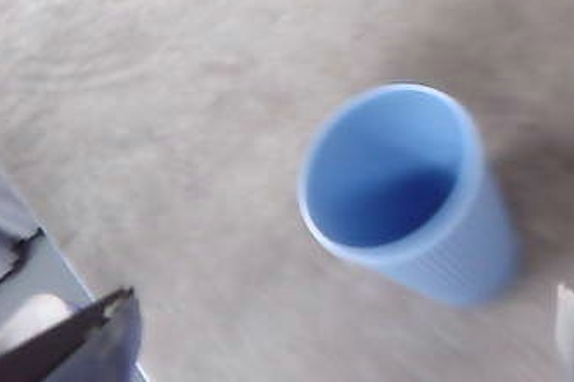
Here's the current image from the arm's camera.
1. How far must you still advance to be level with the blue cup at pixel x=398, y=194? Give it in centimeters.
24.8
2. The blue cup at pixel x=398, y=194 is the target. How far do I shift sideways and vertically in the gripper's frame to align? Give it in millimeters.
18 to the right, 89 down
